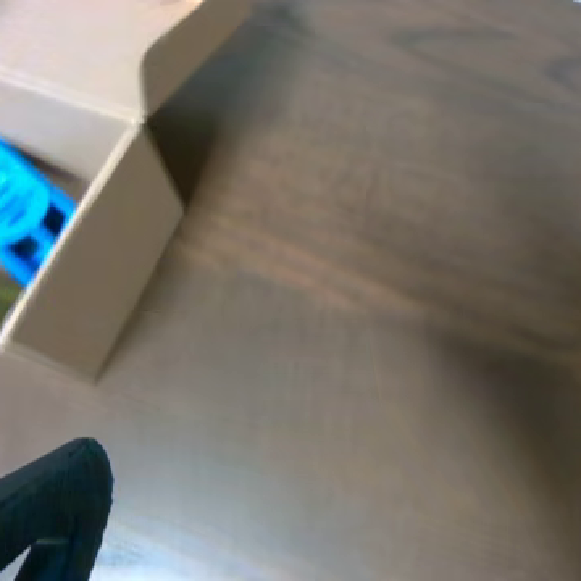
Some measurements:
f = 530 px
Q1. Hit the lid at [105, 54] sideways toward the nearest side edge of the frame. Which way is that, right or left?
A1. left

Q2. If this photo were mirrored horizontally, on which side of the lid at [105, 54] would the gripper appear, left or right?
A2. left

